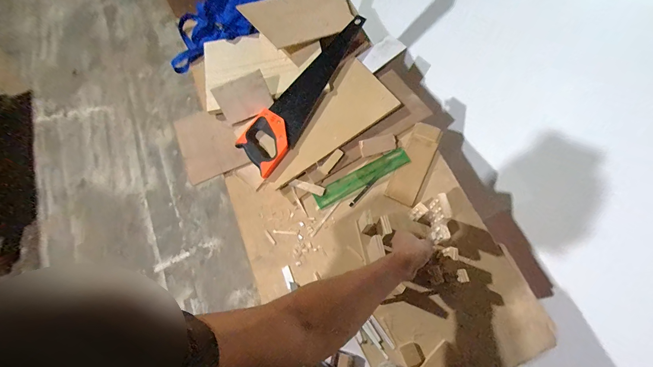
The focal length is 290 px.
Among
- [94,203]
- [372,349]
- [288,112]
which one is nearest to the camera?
[372,349]

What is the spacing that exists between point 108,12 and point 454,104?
1692mm

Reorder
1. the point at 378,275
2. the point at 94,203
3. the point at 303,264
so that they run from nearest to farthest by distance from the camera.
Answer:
the point at 378,275
the point at 303,264
the point at 94,203

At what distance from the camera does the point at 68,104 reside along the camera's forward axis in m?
1.60

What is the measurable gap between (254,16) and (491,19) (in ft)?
2.47

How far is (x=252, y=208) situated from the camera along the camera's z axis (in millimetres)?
707

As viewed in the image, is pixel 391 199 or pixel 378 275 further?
pixel 391 199

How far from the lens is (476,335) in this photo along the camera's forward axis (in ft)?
1.95

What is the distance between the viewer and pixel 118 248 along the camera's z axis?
152.1cm

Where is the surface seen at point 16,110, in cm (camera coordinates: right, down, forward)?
(-158.7, -37.5, 149.7)

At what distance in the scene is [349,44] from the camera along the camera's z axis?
0.80 m

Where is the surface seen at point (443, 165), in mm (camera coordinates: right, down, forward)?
(293, -46, 729)

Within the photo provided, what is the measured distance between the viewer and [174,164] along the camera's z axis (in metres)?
1.54

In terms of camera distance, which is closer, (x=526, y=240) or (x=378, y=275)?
(x=378, y=275)

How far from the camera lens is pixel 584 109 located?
2.694 ft

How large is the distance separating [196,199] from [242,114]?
0.95 metres

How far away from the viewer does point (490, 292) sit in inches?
24.47

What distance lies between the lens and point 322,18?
80.5 centimetres

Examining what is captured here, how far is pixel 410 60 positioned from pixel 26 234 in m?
1.97

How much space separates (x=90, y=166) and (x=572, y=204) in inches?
83.96

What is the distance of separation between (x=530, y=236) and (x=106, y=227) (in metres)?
1.88

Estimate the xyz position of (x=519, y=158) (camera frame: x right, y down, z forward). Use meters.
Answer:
(0.606, -0.078, 0.916)

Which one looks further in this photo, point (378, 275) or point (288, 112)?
point (288, 112)
